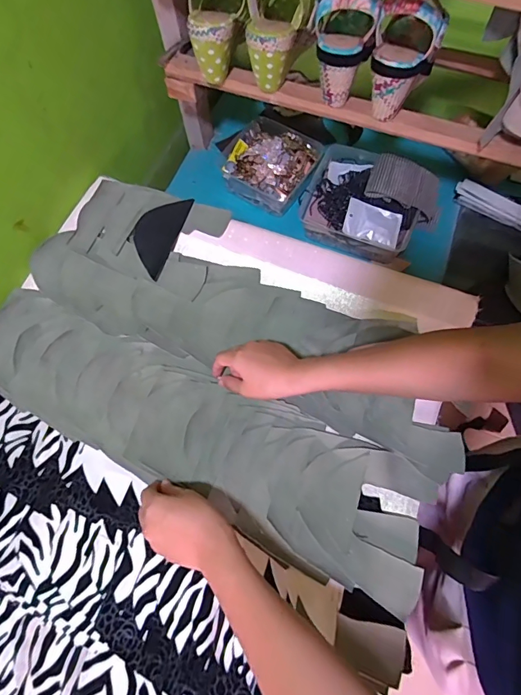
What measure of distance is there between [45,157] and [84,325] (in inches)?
9.37

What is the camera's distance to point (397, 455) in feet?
1.779

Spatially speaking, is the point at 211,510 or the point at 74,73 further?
the point at 74,73

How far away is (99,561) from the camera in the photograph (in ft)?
1.684

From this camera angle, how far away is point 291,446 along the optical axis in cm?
54.6

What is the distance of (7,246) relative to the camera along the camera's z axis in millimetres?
577

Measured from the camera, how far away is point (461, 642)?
1.624ft

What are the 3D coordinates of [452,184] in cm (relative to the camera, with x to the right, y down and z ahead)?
(38.2, -32.5, 79.7)

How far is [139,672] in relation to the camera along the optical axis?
0.479 meters

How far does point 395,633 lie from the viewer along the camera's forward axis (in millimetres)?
491

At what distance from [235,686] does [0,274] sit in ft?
1.851

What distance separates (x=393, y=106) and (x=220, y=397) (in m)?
0.448

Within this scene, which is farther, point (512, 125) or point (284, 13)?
point (284, 13)

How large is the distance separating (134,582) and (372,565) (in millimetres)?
263

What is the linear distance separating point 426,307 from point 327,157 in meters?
0.386

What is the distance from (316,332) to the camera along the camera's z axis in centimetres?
59.2

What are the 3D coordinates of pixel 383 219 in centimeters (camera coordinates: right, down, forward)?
(21.7, -22.8, 71.8)

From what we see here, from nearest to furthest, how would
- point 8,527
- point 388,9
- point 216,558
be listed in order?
point 216,558, point 388,9, point 8,527

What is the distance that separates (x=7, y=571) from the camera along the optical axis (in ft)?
1.677

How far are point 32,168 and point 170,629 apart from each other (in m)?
0.580

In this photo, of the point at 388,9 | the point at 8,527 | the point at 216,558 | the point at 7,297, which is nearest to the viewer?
the point at 216,558

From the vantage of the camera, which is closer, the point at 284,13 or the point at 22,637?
the point at 22,637

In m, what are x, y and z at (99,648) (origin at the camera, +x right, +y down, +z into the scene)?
(-0.166, 0.308, 0.491)
